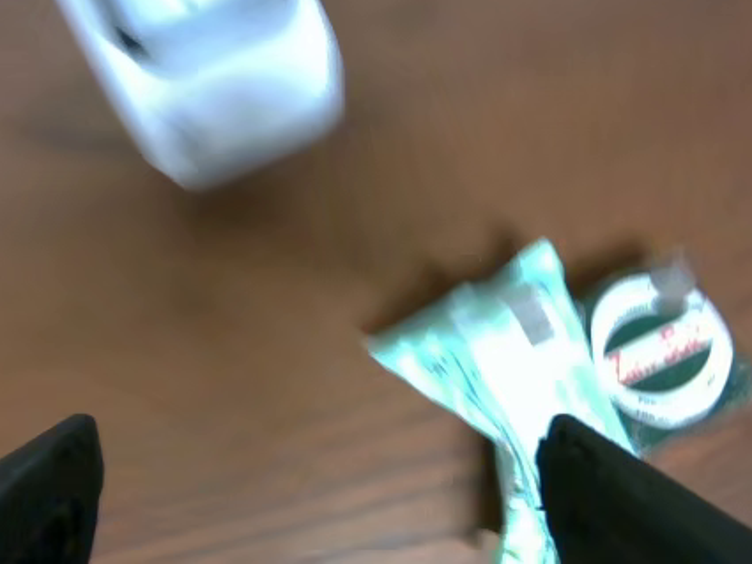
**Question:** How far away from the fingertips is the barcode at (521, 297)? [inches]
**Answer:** 5.3in

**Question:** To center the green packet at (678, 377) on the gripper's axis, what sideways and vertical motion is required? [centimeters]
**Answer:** Right by 13.5cm, down by 6.4cm

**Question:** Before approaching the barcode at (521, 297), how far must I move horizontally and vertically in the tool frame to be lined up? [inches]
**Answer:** Right by 2.9in, down by 1.4in

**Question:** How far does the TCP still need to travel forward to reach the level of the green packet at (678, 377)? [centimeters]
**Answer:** 9.8cm

